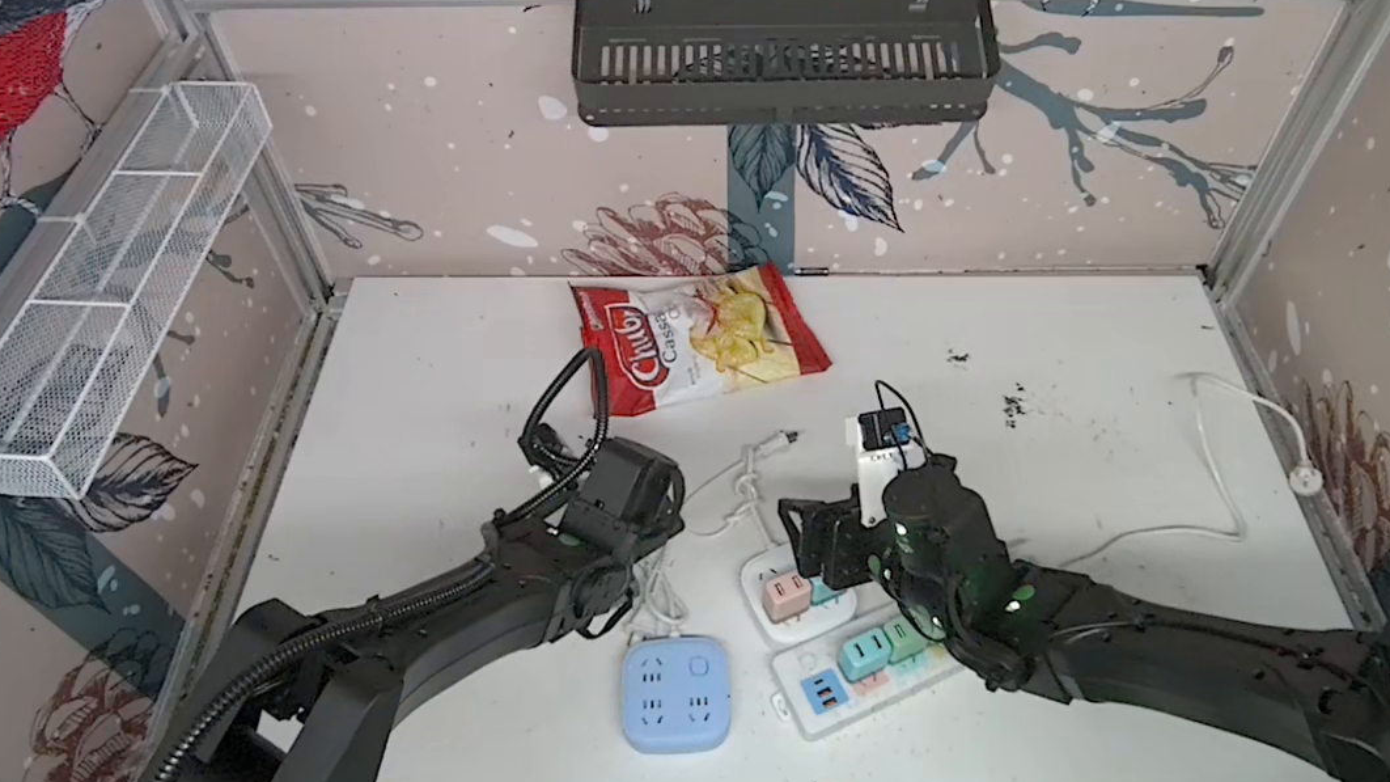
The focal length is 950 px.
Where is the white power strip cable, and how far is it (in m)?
(1305, 480), 1.017 m
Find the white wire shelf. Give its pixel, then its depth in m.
(182, 163), 0.920 m
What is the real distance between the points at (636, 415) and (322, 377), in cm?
39.3
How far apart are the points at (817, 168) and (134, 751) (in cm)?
94.3
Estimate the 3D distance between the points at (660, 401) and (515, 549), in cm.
45.9
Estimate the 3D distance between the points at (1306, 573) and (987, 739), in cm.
39.4
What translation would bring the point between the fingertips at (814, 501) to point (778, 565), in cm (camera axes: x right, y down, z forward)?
-2.9, 7.5, 7.7
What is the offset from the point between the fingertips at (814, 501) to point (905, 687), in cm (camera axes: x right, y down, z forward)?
8.2, 16.9, 0.0
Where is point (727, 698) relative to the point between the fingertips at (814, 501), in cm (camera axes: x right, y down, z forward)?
-8.0, 18.1, 0.3
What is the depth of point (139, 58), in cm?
94.6
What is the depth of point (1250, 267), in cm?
122.1
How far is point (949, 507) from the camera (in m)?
0.653
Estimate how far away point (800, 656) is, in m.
0.884
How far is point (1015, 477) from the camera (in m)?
1.030
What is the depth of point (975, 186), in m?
1.180
